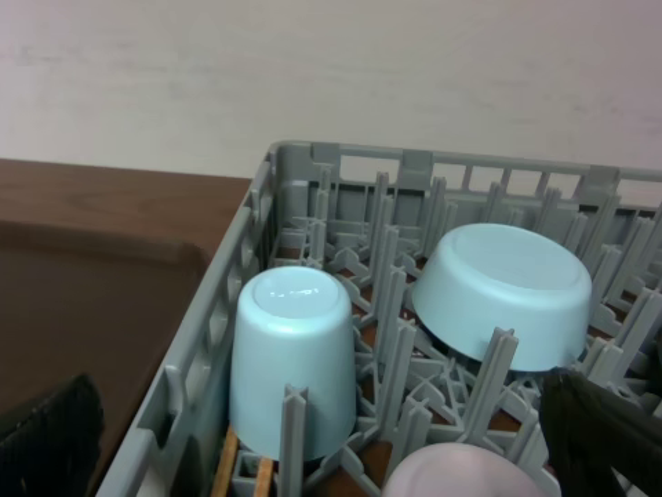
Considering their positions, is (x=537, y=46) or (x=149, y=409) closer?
(x=149, y=409)

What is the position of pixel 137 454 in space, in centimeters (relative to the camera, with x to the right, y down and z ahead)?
(-6.8, 7.2, 15.3)

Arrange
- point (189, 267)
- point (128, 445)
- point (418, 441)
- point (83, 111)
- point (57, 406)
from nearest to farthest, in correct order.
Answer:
point (57, 406) < point (128, 445) < point (418, 441) < point (189, 267) < point (83, 111)

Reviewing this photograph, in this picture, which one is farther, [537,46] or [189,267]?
[537,46]

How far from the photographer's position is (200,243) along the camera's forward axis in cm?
46.3

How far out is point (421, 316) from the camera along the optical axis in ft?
1.022

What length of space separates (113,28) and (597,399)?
625mm

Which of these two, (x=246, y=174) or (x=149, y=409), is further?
(x=246, y=174)

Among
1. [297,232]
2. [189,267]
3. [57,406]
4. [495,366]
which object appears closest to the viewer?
[57,406]

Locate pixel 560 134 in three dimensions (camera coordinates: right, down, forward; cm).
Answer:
(28.9, -14.3, 57.4)

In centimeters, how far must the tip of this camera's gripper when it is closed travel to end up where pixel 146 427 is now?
10.3

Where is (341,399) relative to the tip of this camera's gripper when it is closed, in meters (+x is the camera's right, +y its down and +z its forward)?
(0.010, 0.045, 0.141)

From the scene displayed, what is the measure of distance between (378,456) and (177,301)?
20.9 centimetres

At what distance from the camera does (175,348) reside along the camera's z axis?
19.7 centimetres

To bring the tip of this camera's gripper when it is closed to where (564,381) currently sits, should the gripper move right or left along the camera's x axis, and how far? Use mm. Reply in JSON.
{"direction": "right", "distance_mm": 50}

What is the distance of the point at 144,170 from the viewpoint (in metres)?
0.617

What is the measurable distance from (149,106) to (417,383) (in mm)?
492

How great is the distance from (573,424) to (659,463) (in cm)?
1.8

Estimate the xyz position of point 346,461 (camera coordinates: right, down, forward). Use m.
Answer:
(0.009, 0.119, 0.251)

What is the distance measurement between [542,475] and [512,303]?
0.094 m

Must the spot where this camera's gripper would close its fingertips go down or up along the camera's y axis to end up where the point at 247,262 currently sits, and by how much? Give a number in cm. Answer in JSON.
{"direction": "up", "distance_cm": 2.4}

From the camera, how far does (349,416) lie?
0.250 m

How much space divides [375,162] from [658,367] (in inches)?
11.76

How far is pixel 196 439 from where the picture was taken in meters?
0.211

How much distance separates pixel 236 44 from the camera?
1.759ft

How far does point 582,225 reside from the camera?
47.2cm

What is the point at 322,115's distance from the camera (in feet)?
1.883
